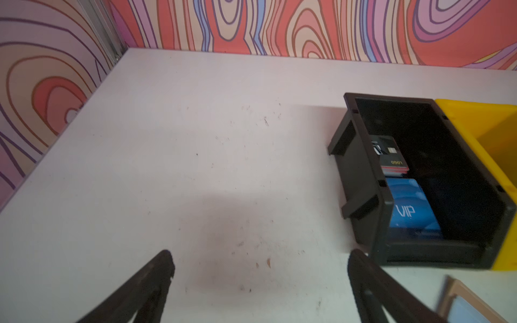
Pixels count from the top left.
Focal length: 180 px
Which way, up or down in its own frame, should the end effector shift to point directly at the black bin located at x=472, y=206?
down
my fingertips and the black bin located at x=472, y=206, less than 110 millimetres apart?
no
